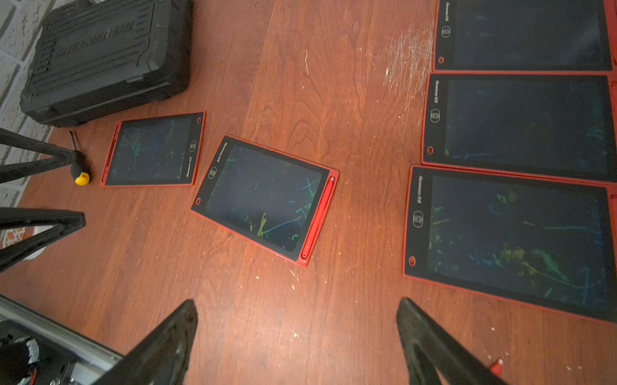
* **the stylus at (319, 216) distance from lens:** 320 mm
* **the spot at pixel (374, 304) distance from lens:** 278 mm
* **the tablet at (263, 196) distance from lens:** 346 mm
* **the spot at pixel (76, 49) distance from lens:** 456 mm
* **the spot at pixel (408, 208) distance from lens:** 296 mm
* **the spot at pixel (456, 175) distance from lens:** 293 mm
